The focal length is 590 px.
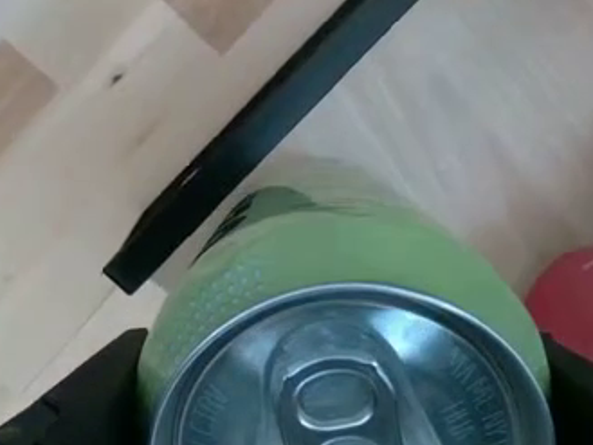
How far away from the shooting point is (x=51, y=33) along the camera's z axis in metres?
0.325

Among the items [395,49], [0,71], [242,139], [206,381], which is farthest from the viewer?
[0,71]

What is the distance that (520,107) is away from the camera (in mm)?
216

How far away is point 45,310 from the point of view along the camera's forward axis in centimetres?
33.4

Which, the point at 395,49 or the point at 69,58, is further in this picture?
the point at 69,58

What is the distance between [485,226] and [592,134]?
0.053m

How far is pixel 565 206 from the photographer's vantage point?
224 millimetres

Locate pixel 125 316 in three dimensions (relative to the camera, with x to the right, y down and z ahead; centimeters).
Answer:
(-10.2, 5.6, 34.3)

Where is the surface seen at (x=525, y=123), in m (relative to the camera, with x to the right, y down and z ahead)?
(0.083, -0.036, 0.217)

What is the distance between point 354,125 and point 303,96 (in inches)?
1.54

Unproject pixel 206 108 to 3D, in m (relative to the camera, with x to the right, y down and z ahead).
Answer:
(-0.053, -0.066, 0.346)

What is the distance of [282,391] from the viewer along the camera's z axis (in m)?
0.082

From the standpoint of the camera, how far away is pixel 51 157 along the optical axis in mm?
329

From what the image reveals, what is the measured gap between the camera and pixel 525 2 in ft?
0.696

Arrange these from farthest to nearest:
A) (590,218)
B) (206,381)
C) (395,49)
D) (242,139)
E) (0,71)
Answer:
(0,71) > (590,218) > (395,49) > (242,139) > (206,381)

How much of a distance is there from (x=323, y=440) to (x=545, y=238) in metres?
0.171

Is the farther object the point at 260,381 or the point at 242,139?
the point at 242,139

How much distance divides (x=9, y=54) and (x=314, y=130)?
211 mm

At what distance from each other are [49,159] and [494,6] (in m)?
0.243

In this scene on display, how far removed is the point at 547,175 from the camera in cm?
22.1

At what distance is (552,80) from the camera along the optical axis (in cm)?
21.7

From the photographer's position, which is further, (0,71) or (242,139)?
(0,71)
